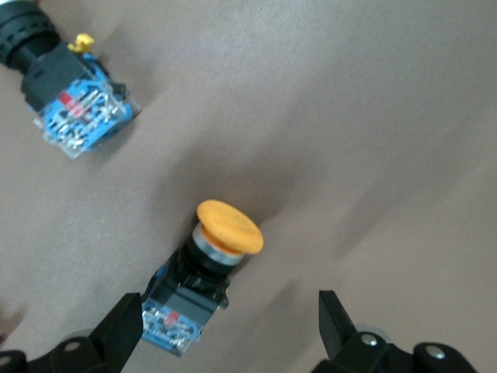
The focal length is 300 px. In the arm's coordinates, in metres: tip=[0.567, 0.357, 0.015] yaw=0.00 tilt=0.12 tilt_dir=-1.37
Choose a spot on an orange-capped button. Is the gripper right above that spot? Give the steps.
Orange-capped button: pixel (210, 265)
Spot straight below the gripper: (230, 297)
Gap right in the picture ≈ -0.008 m
Gap up in the picture ≈ 0.026 m
Picture right, in the arm's axes = (cos(yaw), sin(yaw)) = (cos(0.00), sin(0.00)) = (1.000, 0.000)
Picture up, in the arm's axes = (-sin(yaw), cos(yaw)) = (0.000, 1.000)
Move = gap right · picture right + gap up · picture up = -0.008 · (1.000, 0.000) + 0.026 · (0.000, 1.000) = (-0.008, 0.026) m
New position = tip + move = (0.567, 0.357) + (-0.008, 0.026) = (0.559, 0.383) m
Length of the move = √((-0.008)² + 0.026²) = 0.027 m
Lined up (within 0.02 m)? 0.027 ≥ 0.02, so no
